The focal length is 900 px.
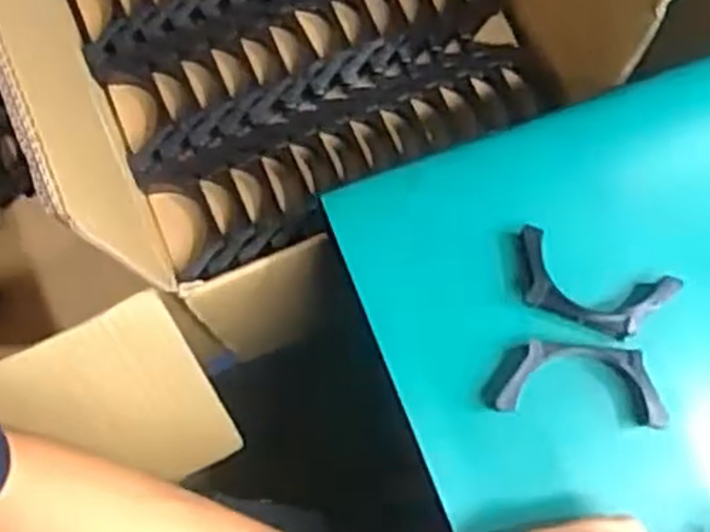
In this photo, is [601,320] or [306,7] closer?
[601,320]

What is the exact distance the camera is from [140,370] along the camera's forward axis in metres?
0.618

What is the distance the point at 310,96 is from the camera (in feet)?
2.140

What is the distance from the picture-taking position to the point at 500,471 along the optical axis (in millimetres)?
501

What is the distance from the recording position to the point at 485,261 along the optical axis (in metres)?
0.527

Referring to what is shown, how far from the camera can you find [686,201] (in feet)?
1.702

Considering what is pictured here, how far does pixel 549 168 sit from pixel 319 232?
0.159 meters

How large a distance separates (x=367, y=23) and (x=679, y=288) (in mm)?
321

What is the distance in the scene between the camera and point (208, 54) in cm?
67.6

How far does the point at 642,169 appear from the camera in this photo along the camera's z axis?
52.4cm

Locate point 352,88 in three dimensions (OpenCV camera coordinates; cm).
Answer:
(-0.2, -12.8, 65.4)

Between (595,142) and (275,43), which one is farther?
(275,43)

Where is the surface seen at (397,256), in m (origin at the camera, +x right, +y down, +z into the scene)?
(0.025, -0.005, 0.534)

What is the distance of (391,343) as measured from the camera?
52.7 centimetres

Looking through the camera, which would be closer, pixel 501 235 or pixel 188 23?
pixel 501 235

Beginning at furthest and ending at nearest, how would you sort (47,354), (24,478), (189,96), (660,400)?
(189,96) → (47,354) → (660,400) → (24,478)

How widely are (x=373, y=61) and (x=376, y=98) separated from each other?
2.7cm

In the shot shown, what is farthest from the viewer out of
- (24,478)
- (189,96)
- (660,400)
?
(189,96)

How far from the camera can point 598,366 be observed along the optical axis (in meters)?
0.506

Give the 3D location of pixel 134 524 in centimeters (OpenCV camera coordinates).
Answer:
(-10.5, 12.3, 43.2)

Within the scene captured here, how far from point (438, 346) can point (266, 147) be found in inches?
8.15

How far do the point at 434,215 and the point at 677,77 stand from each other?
179 mm

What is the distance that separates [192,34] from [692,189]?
371 millimetres
